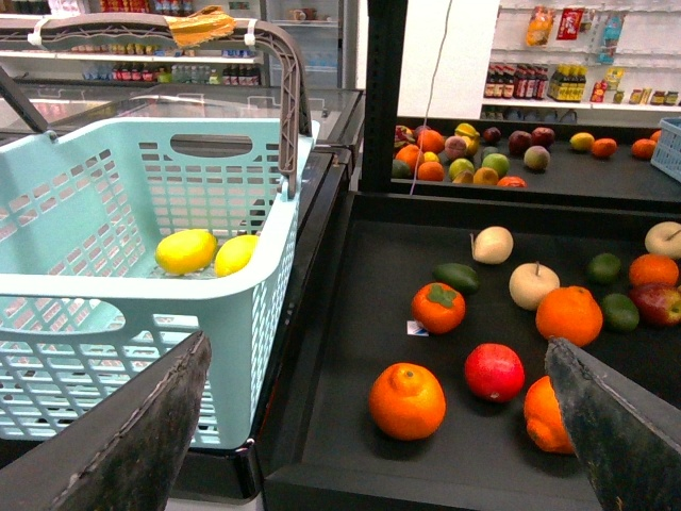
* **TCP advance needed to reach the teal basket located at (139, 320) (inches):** 4.5
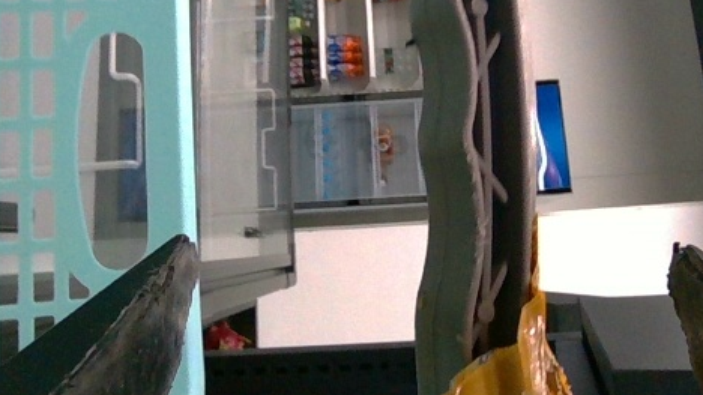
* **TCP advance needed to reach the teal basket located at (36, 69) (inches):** 7.2
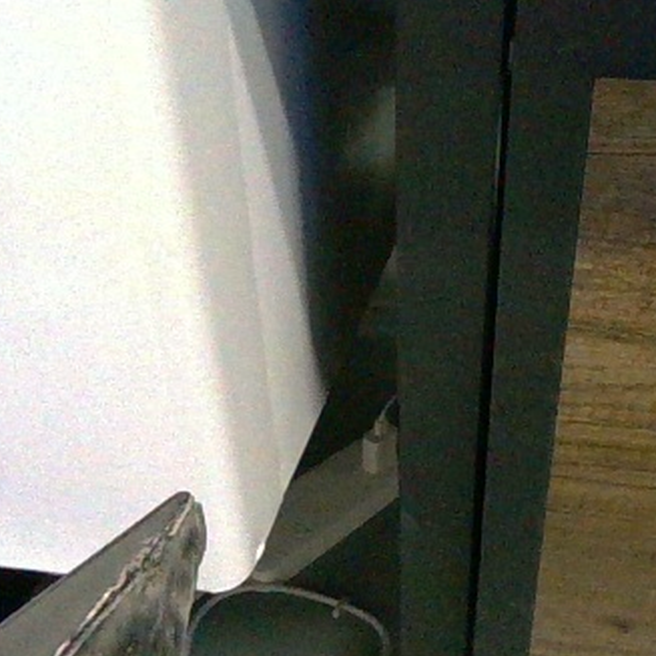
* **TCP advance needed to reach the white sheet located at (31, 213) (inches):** 6.1
